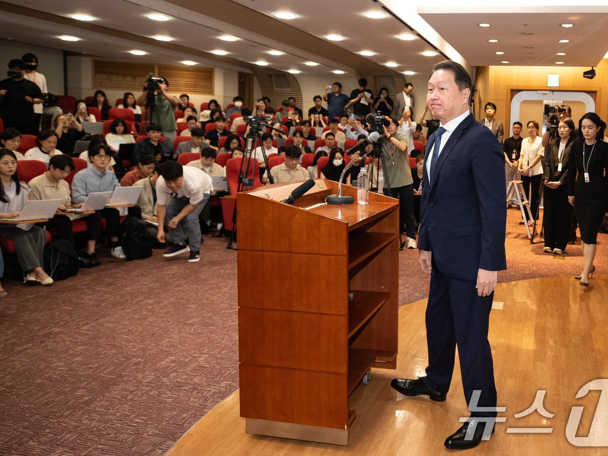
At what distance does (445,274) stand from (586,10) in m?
5.62

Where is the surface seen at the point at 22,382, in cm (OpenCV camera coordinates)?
(-151, 83, 329)

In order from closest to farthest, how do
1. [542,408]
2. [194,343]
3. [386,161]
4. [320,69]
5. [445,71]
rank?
[445,71] → [542,408] → [194,343] → [386,161] → [320,69]

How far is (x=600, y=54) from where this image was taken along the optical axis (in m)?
10.2

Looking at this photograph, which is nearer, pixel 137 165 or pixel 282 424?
pixel 282 424

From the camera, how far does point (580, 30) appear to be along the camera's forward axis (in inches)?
311

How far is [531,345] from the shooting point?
3.92 meters

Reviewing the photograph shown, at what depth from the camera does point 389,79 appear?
16.9 meters

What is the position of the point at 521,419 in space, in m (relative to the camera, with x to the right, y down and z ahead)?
(1.03, 0.90, 2.87)

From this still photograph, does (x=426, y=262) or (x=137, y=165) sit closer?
(x=426, y=262)

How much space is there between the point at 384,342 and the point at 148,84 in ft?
21.8

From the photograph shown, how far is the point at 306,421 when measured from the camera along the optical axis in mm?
2586

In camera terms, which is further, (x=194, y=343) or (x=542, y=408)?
(x=194, y=343)

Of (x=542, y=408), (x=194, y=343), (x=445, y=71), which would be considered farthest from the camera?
(x=194, y=343)

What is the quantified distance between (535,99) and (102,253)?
1015cm

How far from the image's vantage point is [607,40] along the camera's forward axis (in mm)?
8667

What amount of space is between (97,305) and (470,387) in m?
3.13

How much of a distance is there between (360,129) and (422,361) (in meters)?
9.51

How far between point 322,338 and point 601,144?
3.82 meters

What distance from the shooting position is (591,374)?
11.3ft

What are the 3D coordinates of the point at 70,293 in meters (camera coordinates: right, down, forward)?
(-1.92, 0.54, 5.05)

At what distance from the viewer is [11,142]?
249 inches

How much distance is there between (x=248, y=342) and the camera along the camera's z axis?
2620mm
